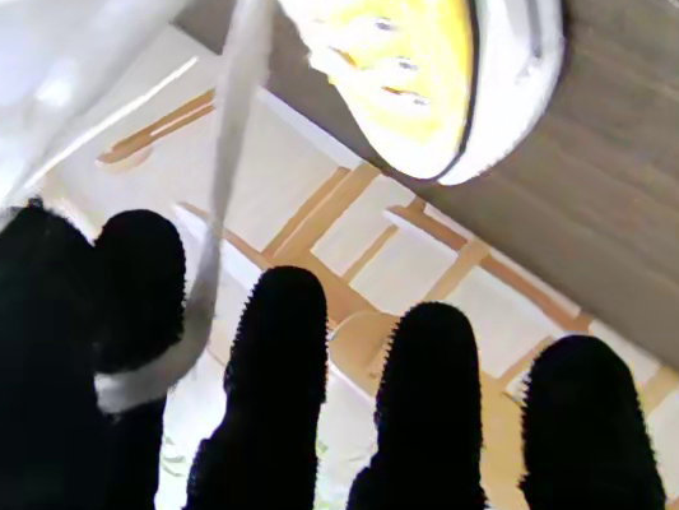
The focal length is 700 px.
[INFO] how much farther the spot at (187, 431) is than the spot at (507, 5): 8.7 inches
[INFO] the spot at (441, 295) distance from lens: 16.1 inches
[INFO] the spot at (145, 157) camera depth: 19.6 inches
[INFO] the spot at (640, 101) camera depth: 8.4 inches
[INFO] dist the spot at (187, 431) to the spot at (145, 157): 8.2 inches
